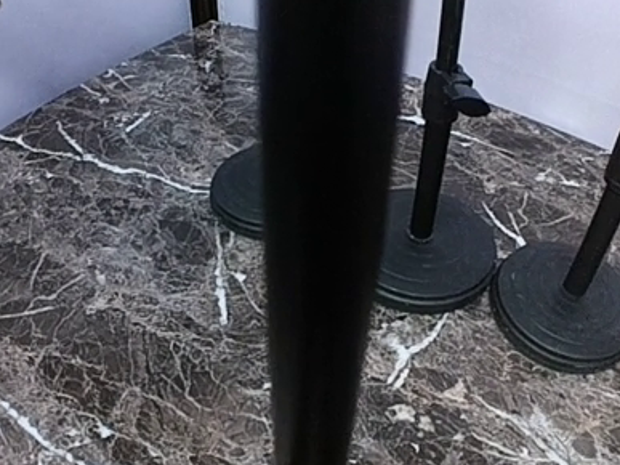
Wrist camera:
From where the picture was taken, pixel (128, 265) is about 38 centimeters away.
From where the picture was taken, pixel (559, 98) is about 53 centimeters away.
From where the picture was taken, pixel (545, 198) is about 44 centimeters away.
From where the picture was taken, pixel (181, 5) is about 73 centimeters away.
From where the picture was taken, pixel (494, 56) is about 55 centimeters away.
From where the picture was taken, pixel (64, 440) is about 27 centimeters away.
